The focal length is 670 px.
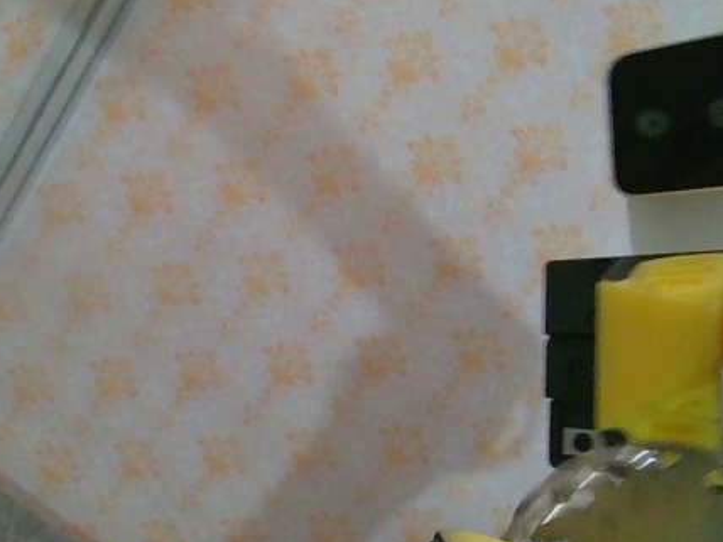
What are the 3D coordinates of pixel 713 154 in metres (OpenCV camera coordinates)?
(0.099, -0.032, 0.202)

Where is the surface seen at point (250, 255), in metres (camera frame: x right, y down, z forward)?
(-0.111, -0.015, 0.658)

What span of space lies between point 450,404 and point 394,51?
342mm

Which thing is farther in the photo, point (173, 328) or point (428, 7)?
point (173, 328)

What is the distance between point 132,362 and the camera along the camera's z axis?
2.211ft

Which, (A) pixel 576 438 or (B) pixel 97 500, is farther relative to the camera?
(B) pixel 97 500

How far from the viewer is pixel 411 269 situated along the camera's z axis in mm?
656

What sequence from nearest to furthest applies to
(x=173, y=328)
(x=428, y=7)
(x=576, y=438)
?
(x=576, y=438) < (x=428, y=7) < (x=173, y=328)

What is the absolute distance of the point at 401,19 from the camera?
62.9cm

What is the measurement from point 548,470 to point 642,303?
0.57 meters

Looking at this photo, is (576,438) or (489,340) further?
(489,340)

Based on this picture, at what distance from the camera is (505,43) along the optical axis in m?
0.63

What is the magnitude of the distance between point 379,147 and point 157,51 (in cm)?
23.2

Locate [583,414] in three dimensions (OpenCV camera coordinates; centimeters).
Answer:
(6.9, 4.5, 21.3)

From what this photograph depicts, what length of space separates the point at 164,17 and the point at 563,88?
1.233ft

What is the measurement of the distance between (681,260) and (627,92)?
5.6 cm

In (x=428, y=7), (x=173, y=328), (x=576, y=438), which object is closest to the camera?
(x=576, y=438)

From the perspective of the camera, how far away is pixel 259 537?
27.18 inches

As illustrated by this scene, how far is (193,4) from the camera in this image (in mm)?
632

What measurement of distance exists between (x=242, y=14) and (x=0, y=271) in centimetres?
36.1

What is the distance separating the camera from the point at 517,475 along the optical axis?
2.214ft

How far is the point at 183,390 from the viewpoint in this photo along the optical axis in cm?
67.6

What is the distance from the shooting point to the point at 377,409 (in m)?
0.67
